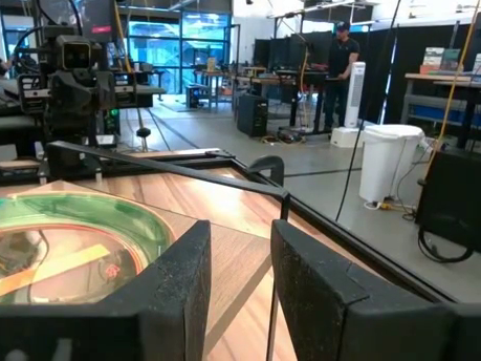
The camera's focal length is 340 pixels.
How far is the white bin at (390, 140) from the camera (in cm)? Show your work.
Physical size ≈ 40.9 cm
Edge pixels: (363, 162), (411, 165)
Apparent size = √((411 − 363)² + (165 − 162)²) = 48 px
Distance = focal length × physical size ÷ apparent size = 340 × 40.9 ÷ 48 = 289.7 cm
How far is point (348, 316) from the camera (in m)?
0.057
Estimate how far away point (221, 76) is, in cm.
578.3
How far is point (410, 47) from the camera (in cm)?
471.3
